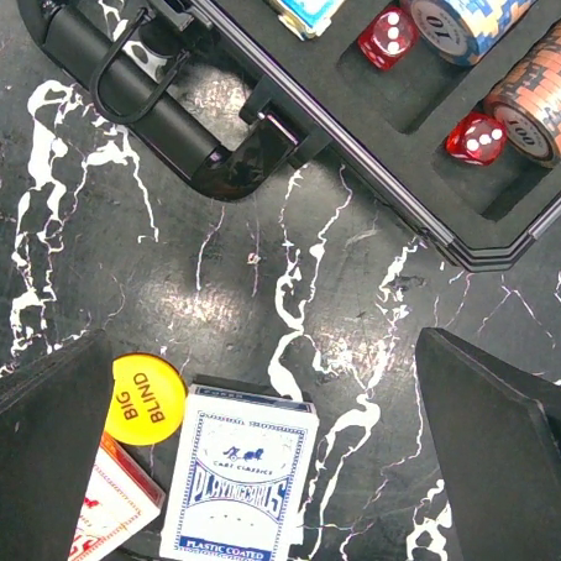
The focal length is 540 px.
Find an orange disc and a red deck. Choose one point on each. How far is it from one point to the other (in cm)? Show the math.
Orange disc: at (146, 398), depth ≈ 27.6 cm
Red deck: at (114, 512), depth ≈ 27.0 cm
Difference in the image plane ≈ 5.9 cm
Depth difference = 27.6 − 27.0 = 0.6 cm
Total distance = √(difference in the image plane² + depth difference²) = √(5.9² + 0.6²) = 5.9 cm
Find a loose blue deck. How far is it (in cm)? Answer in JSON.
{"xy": [241, 475], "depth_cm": 26.8}
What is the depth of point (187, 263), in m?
0.269
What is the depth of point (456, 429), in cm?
11.7
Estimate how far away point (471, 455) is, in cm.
10.9
